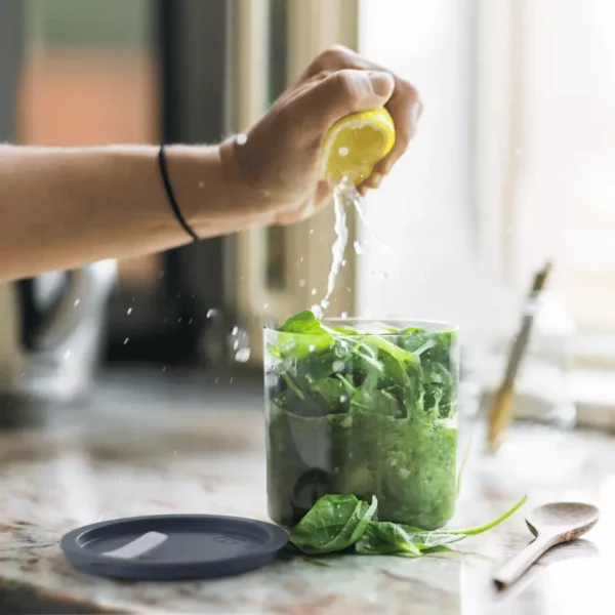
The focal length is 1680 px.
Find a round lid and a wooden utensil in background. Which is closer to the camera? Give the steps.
Round lid: pixel (172, 545), depth ≈ 99.2 cm
Wooden utensil in background: pixel (511, 367), depth ≈ 127.8 cm
Comparison: 99.2 < 127.8
Answer: round lid
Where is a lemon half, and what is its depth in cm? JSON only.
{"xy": [356, 146], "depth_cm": 107.7}
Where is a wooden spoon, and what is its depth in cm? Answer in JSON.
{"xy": [548, 534], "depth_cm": 101.8}
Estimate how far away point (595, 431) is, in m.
1.47
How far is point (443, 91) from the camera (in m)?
1.63
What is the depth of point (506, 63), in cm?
161.7
